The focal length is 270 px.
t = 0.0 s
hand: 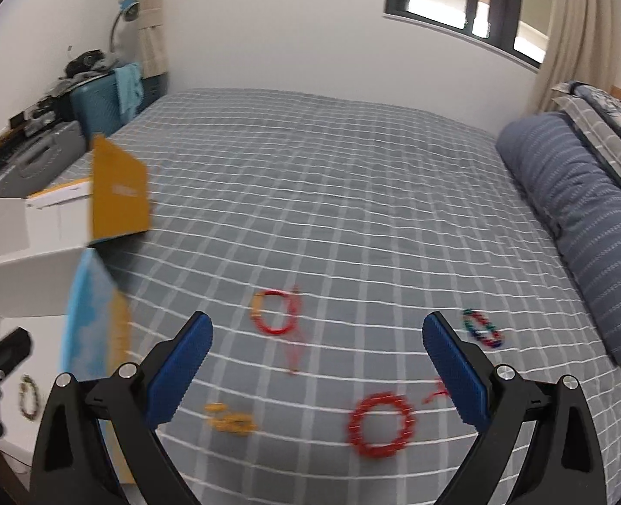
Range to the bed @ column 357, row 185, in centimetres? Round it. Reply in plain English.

From the lens, the bed @ column 357, row 185 is about 56 centimetres away.

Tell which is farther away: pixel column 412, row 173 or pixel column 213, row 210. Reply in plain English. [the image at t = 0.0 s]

Measured from the camera, the farther of pixel column 412, row 173 and pixel column 213, row 210 is pixel column 412, row 173.

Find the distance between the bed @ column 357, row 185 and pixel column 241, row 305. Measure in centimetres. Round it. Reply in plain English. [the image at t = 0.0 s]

Measured point to point, the bed @ column 357, row 185 and pixel column 241, row 305 are 37 centimetres apart.

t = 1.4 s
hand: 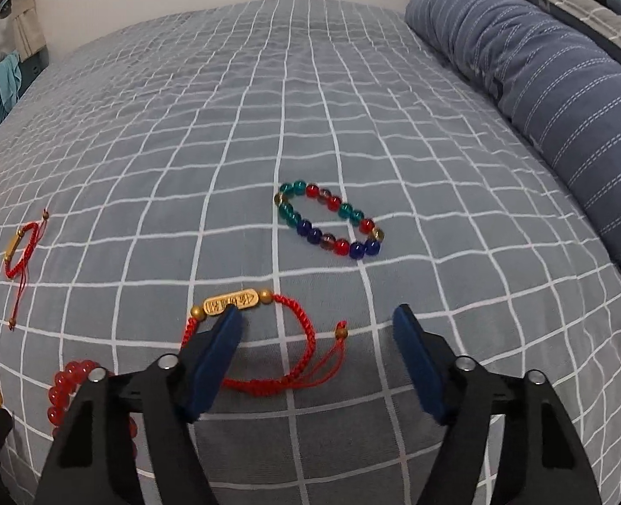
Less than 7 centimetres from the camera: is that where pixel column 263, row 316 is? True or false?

false

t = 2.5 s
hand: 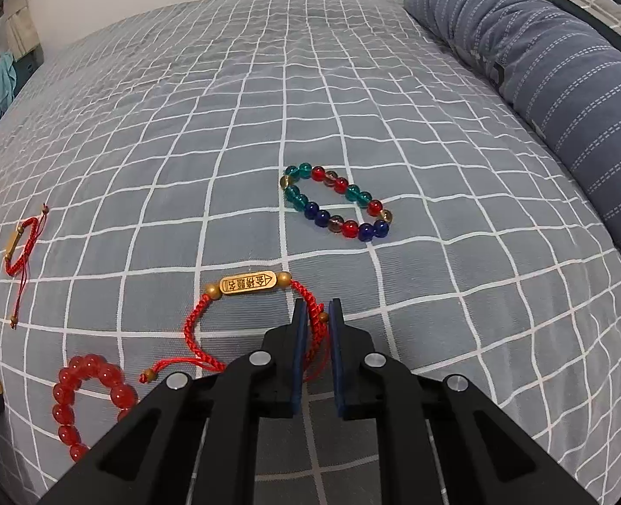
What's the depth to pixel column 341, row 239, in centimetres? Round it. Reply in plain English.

Pixel column 341, row 239 lies at roughly 15 centimetres from the camera.

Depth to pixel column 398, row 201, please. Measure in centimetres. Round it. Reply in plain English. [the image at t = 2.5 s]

The image puts pixel column 398, row 201 at a depth of 17 centimetres.

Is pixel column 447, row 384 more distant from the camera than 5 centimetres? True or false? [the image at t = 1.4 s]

true

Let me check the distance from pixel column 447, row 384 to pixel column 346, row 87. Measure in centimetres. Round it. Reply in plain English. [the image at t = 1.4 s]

The distance of pixel column 447, row 384 from pixel column 346, row 87 is about 35 centimetres.

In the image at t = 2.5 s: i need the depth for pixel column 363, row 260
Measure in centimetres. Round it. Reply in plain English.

From the lens, pixel column 363, row 260 is about 14 centimetres away.

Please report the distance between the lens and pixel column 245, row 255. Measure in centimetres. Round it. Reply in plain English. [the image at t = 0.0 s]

Pixel column 245, row 255 is at a depth of 38 centimetres.

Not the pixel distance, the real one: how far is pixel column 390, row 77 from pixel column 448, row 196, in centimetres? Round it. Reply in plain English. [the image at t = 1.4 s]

The distance from pixel column 390, row 77 to pixel column 448, row 196 is 28 centimetres.

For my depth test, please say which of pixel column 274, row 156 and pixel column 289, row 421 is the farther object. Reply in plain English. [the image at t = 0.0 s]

Between pixel column 274, row 156 and pixel column 289, row 421, the object deeper in the scene is pixel column 274, row 156.

